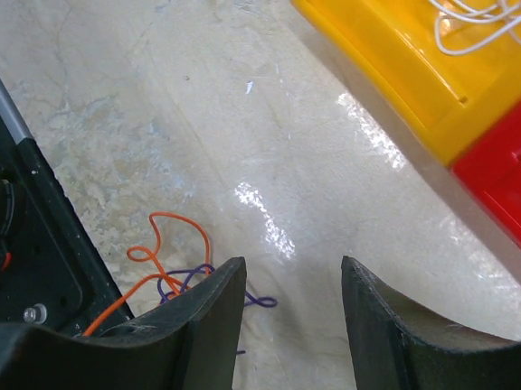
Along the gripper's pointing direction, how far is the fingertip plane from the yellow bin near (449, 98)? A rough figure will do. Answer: roughly 4 centimeters
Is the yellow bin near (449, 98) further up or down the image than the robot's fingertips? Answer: up
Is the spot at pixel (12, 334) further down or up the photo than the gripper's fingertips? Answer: down
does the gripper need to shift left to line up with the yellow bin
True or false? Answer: false
